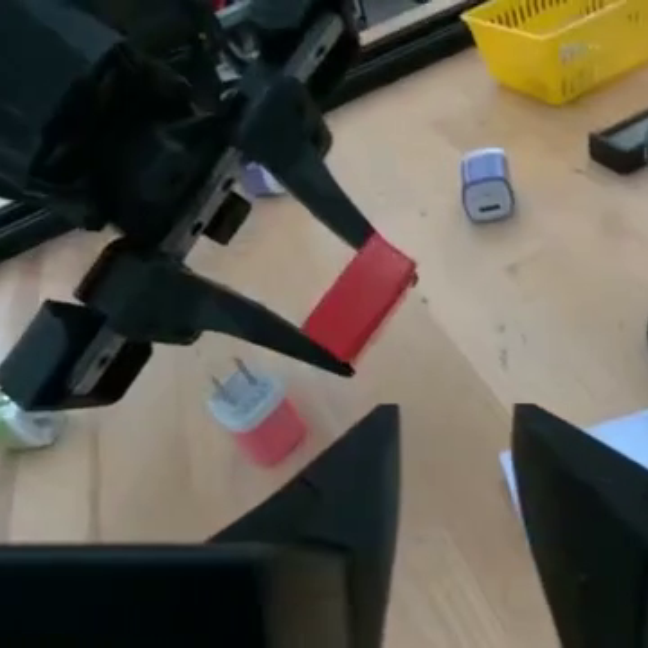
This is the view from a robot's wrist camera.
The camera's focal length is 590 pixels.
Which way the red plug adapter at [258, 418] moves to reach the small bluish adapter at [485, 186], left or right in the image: right.
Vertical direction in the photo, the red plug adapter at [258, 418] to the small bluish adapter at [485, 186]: up.
